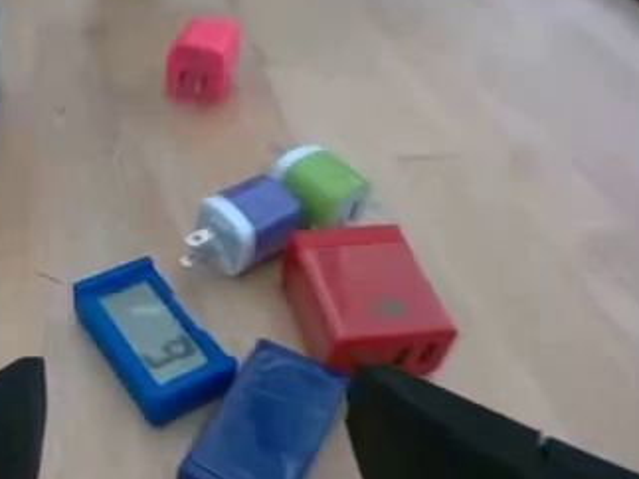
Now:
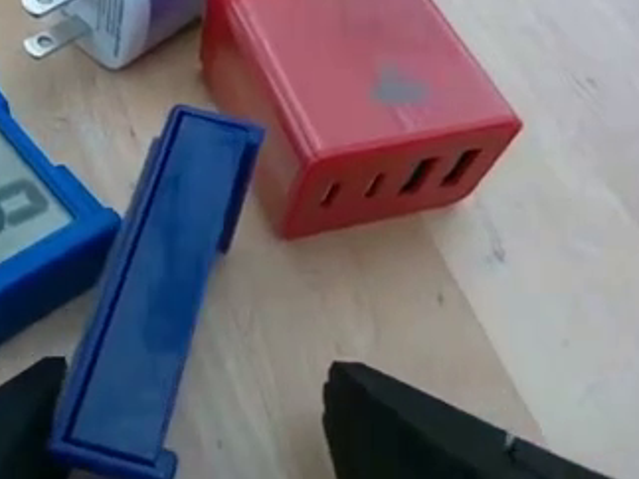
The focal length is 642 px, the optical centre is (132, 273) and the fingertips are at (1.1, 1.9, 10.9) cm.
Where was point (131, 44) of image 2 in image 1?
[242, 265]
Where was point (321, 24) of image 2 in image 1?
[351, 267]
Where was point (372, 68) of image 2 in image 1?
[377, 294]
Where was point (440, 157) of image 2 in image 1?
[413, 346]
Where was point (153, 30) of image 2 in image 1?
[255, 258]
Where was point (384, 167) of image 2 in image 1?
[380, 348]
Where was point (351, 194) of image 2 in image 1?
[361, 360]
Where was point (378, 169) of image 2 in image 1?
[376, 349]
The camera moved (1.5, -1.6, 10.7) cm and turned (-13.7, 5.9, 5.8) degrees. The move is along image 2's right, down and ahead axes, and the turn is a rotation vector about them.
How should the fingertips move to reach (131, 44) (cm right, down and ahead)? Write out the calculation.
Same point in image 1: (242, 265)
Lens distortion: small
With the camera's turn undone = (242, 265) rotated by (13.7, -5.9, -5.8) degrees = (168, 101)
Shift in y = 101 - 44 = 57 px
Pixels from centre = 101 - 273 = -172 px
Depth = (focal length * move down - pixels from centre * move ahead) / shift = (642 * (-1.6) - (-172) * 10.7) / 57 = (-1027.2 - (-1840.4)) / 57 = 813.2 / 57 = 14.3 cm
Right of the camera = (x - centre x) * depth / focal length = (131 - 132) * 14.3 / 642 = 0.0 cm
Down from the camera = (y - centre y) * depth / focal length = (44 - 273) * 14.3 / 642 = -5.1 cm
Offset = (right, down, depth) - fingertips = (0.0, -5.1, 14.3) - (1.1, 1.9, 10.9) = (-1.1, -7.0, 3.4) cm
Between the fingers? no
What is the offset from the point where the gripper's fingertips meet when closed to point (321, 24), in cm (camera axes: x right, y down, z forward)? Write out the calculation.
Same point in image 1: (351, 267)
Lens distortion: small
With the camera's turn undone = (351, 267) rotated by (13.7, -5.9, -5.8) degrees = (276, 93)
Shift in y = 93 - 24 = 69 px
Pixels from centre = 93 - 273 = -180 px
Depth = (focal length * move down - pixels from centre * move ahead) / shift = (642 * (-1.6) - (-180) * 10.7) / 69 = (-1027.2 - (-1926)) / 69 = 898.8 / 69 = 13.0 cm
Right of the camera = (x - centre x) * depth / focal length = (321 - 132) * 13.0 / 642 = 3.8 cm
Down from the camera = (y - centre y) * depth / focal length = (24 - 273) * 13.0 / 642 = -5.0 cm
Offset = (right, down, depth) - fingertips = (3.8, -5.0, 13.0) - (1.1, 1.9, 10.9) = (2.7, -6.9, 2.1) cm
Between the fingers? no
